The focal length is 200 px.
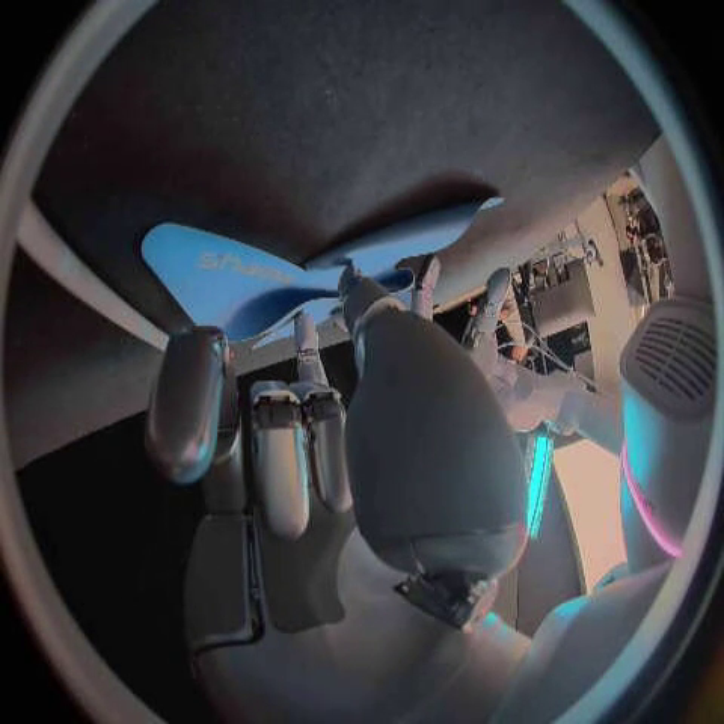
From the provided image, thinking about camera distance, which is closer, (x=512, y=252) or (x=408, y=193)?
(x=408, y=193)

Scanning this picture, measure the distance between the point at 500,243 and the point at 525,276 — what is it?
0.71 metres

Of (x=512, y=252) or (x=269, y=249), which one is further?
(x=512, y=252)

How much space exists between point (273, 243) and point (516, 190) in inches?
6.74

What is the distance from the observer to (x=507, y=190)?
103 mm

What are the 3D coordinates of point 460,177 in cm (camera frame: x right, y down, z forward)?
(5.5, -7.8, 8.3)

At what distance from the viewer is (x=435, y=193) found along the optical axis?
93 mm

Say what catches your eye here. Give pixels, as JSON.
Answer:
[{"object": "blades", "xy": [228, 272]}]

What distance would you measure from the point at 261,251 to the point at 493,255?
35.4 cm

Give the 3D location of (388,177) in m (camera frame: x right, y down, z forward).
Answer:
(0.013, -0.063, 0.073)

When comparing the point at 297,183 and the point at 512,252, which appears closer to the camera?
the point at 297,183

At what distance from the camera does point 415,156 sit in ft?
0.21

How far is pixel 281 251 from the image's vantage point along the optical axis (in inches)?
3.62

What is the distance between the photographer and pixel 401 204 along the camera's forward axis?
94 mm

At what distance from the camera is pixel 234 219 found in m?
0.06

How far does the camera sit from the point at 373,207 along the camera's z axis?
0.293 feet

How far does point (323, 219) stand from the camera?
0.09 meters
